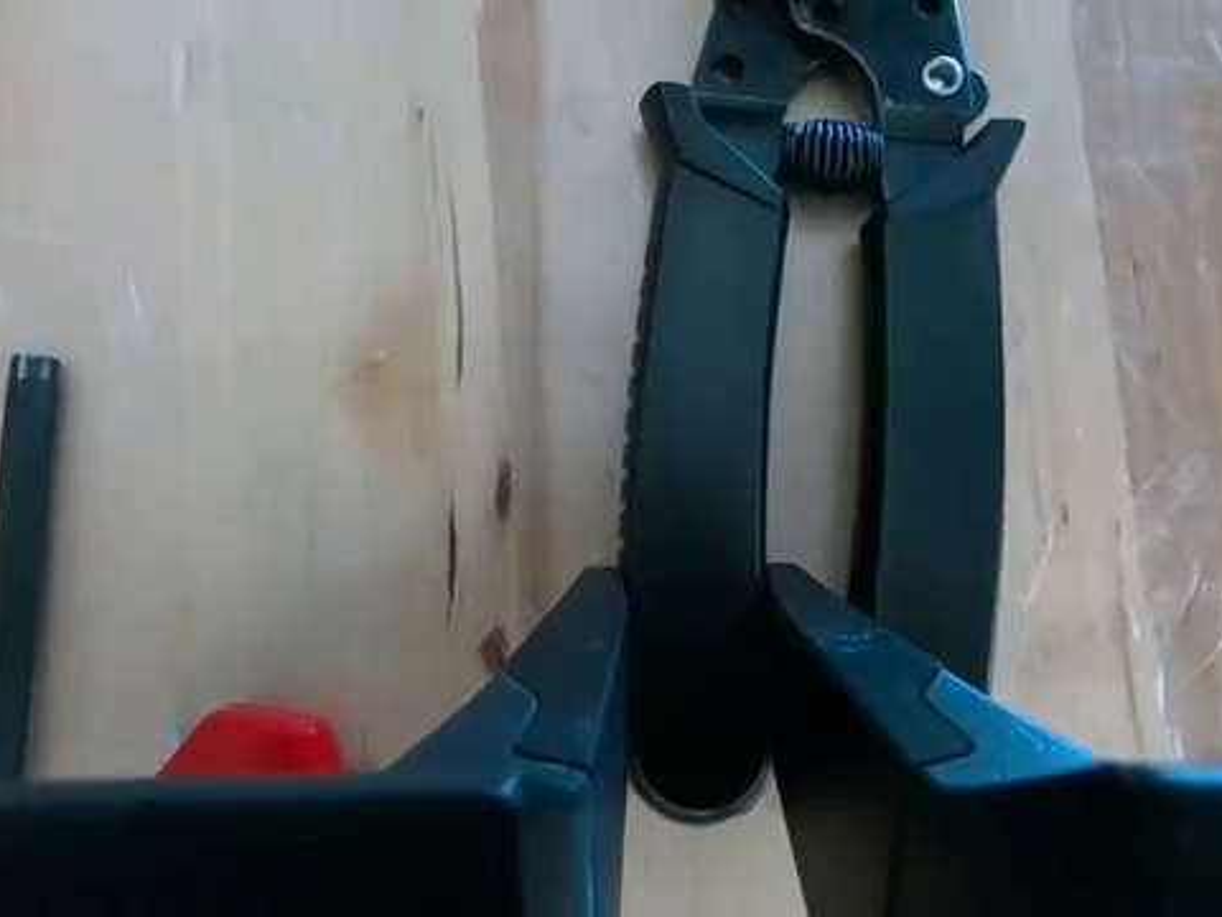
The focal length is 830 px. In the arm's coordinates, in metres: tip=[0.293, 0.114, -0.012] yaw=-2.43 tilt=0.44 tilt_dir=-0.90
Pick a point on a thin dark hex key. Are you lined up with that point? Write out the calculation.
Thin dark hex key: pixel (19, 559)
Spot straight below the gripper: (697, 601)
Error right in the picture ≈ -0.088 m
Error up in the picture ≈ 0.004 m
Picture right, in the arm's axes = (cos(yaw), sin(yaw)) = (cos(-2.43), sin(-2.43)) = (-0.757, -0.653)
Picture up, in the arm's axes = (-sin(yaw), cos(yaw)) = (0.653, -0.757)
Move = error right · picture right + error up · picture up = -0.088 · (-0.757, -0.653) + 0.004 · (0.653, -0.757) = (0.069, 0.054) m
Goal = tip + move = (0.293, 0.114) + (0.069, 0.054) = (0.362, 0.168) m
Distance to move = √(0.069² + 0.054²) = 0.088 m
Lined up (within 0.02 m)? 0.088 ≥ 0.02, so no
